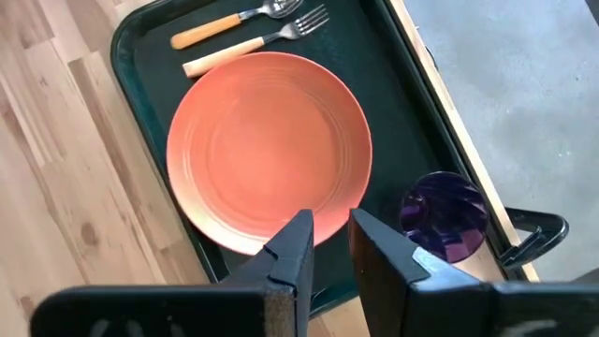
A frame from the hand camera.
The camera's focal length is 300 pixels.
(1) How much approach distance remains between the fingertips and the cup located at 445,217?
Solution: approx. 23.9 cm
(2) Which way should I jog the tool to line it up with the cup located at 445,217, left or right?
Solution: right
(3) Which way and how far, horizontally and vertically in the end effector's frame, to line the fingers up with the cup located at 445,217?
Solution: right 16.5 cm / down 13.6 cm
